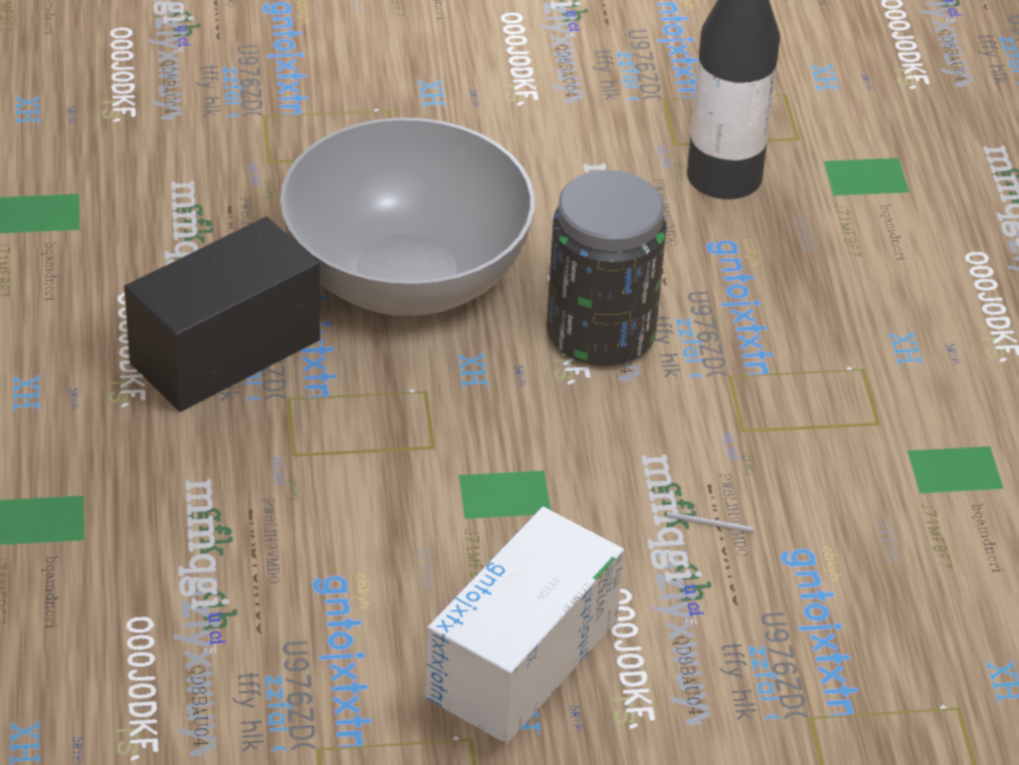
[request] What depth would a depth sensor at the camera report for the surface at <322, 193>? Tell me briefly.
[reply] Depth: 2.26 m.
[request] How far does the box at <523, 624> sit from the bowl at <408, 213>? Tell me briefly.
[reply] Somewhere around 0.48 m.
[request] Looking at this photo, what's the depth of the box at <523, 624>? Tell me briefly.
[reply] Its depth is about 1.91 m.
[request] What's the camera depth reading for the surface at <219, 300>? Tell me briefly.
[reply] The camera is 2.11 m from the surface at <219, 300>.
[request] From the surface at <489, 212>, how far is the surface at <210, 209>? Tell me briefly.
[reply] Looks like 0.22 m.
